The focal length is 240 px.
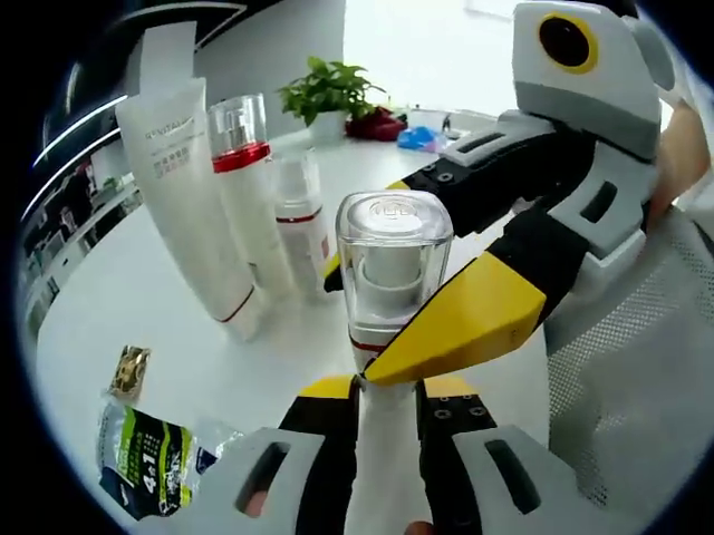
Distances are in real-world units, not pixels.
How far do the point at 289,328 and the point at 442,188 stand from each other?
152 mm

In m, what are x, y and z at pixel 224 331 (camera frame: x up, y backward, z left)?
(-0.049, -0.167, 0.133)

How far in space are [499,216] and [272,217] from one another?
0.147m

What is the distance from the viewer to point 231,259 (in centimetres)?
13.1

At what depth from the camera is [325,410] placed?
7.4cm

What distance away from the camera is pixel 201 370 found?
0.136 m

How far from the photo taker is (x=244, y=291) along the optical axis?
5.83 inches

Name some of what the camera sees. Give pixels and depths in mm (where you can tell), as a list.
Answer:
- white tube (184, 190): 84 mm
- grey mesh chair (625, 379)
- red-collared pump bottle (240, 167): 118 mm
- small gold sachet (128, 370)
- white table (134, 290)
- green-and-black sachet (145, 457)

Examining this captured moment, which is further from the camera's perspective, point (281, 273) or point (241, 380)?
point (281, 273)

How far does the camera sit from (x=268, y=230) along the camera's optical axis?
0.156 meters

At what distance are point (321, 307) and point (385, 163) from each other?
446mm

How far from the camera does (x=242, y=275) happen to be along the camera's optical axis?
14.5 centimetres

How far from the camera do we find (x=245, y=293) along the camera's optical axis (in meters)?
0.150

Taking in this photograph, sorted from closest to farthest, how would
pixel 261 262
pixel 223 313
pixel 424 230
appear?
pixel 424 230, pixel 223 313, pixel 261 262

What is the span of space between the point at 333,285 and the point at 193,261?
3.55 inches

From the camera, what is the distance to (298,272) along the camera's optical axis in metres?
0.164

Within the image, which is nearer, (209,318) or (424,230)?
(424,230)

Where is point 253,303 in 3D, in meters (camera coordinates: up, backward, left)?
(-0.022, -0.160, 0.095)
